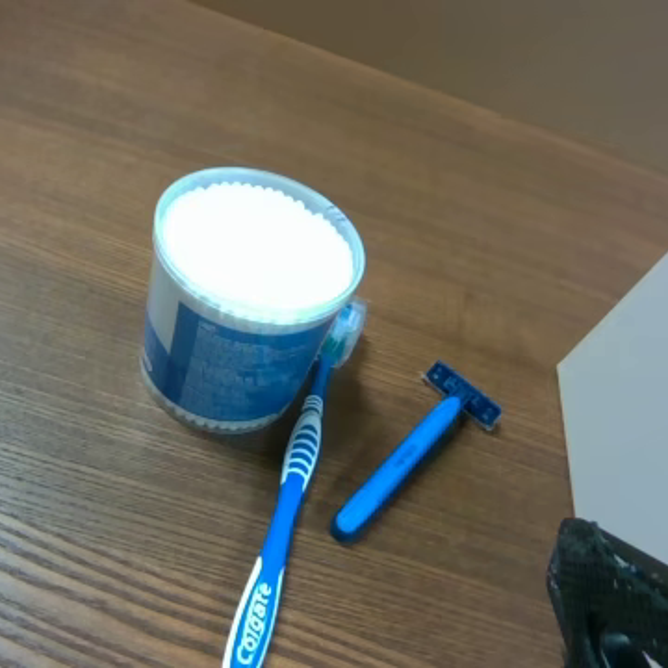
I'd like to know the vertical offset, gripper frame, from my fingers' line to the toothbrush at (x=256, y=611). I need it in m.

down 0.110 m

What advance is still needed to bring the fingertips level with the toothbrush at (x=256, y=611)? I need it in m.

0.078 m

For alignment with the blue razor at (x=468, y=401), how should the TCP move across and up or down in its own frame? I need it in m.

right 0.101 m, down 0.089 m

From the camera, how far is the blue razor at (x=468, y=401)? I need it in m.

0.299 m

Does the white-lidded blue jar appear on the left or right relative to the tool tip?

left

